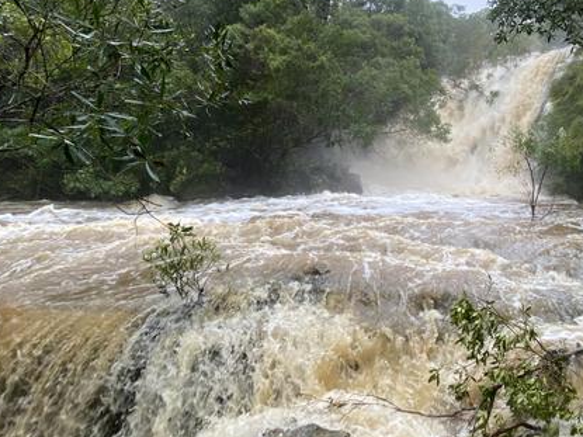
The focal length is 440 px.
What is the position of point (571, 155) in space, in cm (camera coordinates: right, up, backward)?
(566, 129, -835)

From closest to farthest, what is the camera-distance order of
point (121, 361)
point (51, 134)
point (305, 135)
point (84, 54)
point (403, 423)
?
point (51, 134) → point (84, 54) → point (403, 423) → point (121, 361) → point (305, 135)

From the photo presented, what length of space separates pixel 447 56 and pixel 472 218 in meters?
11.8

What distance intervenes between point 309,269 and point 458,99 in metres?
16.5

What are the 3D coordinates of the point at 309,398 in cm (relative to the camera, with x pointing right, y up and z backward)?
(16, -141, -357)

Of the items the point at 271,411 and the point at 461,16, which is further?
the point at 461,16

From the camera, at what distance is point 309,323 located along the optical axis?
4105 mm

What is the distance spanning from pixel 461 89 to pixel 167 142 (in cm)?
1243

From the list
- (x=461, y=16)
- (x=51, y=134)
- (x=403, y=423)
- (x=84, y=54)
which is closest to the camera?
(x=51, y=134)

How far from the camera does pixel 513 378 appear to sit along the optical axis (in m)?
2.21

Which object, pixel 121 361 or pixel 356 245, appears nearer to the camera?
pixel 121 361

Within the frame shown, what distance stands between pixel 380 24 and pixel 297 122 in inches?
205

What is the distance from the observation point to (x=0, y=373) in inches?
158

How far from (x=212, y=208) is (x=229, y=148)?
3.04m

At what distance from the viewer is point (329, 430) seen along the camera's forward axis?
119 inches

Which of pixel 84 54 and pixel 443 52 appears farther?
pixel 443 52

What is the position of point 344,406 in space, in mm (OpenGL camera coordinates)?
(415, -1406, -3388)

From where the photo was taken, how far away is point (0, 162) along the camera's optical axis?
12.5m

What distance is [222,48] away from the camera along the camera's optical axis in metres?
2.25

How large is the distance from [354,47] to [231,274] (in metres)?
9.48

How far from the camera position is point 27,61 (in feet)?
4.99

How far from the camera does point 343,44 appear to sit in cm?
1182

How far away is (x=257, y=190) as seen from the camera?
1383cm
